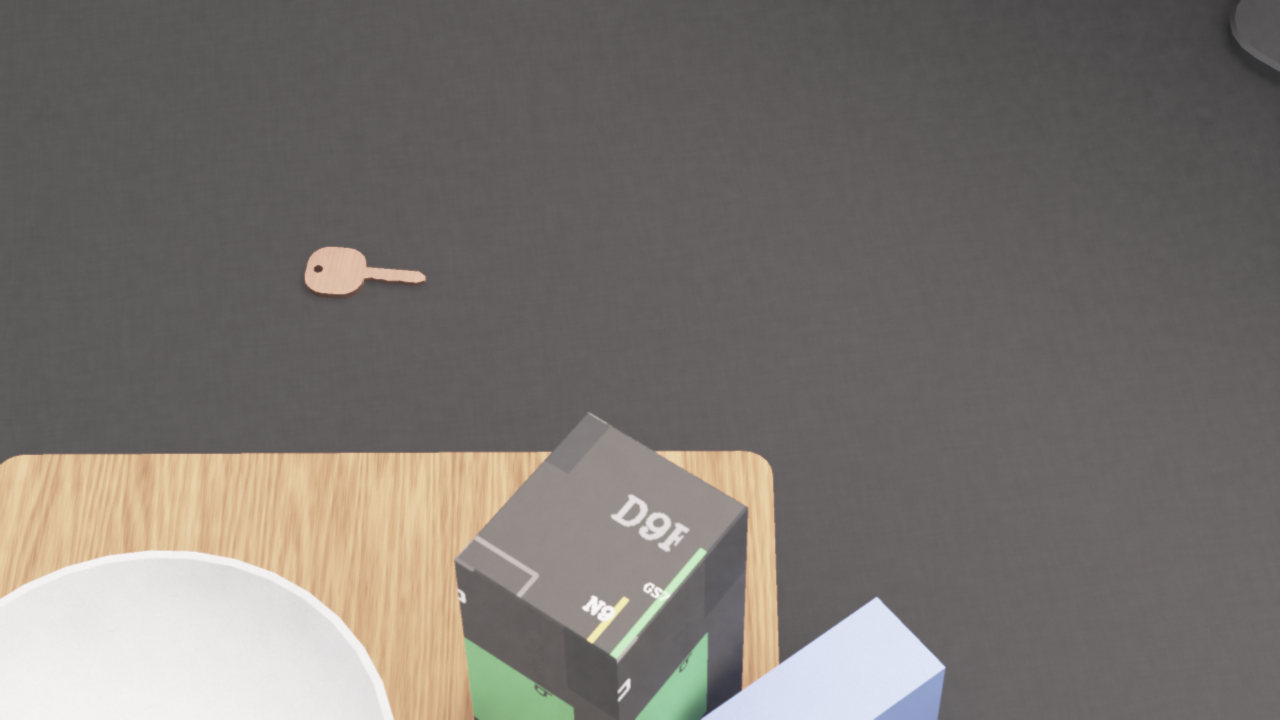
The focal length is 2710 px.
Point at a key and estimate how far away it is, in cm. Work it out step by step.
Location: (349, 273)
Opposite edges: (306, 273), (419, 273)
Size in pixels = 419 - 306 = 113 px
Actual size ≈ 4.6 cm
Distance = focal length · actual size / size in pixels = 2710 · 4.6 / 113 = 110.3 cm
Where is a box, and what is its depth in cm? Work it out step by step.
Location: (606, 589)
Opposite edges: (455, 566), (746, 566)
Size in pixels = 746 - 455 = 291 px
Actual size ≈ 9.9 cm
Distance = focal length · actual size / size in pixels = 2710 · 9.9 / 291 = 92.2 cm
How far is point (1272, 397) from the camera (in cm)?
105.8
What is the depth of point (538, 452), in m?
1.045
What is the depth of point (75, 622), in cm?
97.4
